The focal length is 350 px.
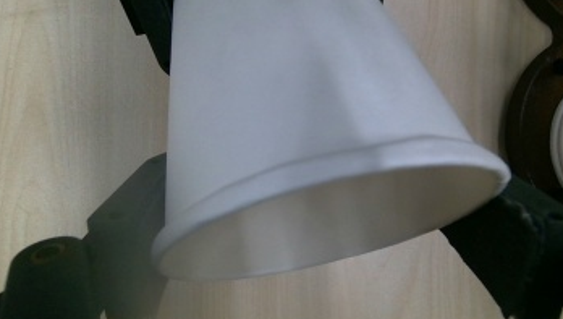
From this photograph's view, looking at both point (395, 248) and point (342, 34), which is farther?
point (395, 248)

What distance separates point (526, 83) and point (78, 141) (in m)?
0.222

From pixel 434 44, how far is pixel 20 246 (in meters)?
0.226

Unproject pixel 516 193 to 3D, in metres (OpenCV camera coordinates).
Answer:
(0.047, 0.007, 0.070)

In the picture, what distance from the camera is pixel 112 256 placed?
0.061m

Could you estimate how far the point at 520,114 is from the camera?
6.80 inches

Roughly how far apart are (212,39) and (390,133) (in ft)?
0.113

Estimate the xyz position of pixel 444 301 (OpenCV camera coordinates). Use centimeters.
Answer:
(8.3, 7.3, 18.1)

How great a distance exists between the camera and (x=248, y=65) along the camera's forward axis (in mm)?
54

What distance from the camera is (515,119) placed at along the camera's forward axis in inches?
6.88

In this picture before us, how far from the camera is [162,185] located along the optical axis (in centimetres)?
7.1

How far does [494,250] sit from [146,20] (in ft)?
0.346

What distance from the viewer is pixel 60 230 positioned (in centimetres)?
16.7

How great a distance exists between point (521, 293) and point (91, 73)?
7.17 inches

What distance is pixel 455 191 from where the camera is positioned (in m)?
0.068

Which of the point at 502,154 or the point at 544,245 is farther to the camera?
the point at 502,154

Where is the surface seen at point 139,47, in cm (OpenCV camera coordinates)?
(-6.8, -5.4, 16.8)

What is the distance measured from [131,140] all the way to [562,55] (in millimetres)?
217

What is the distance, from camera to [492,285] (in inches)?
3.03

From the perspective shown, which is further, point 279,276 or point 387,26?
point 279,276

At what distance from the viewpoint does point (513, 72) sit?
0.596 feet
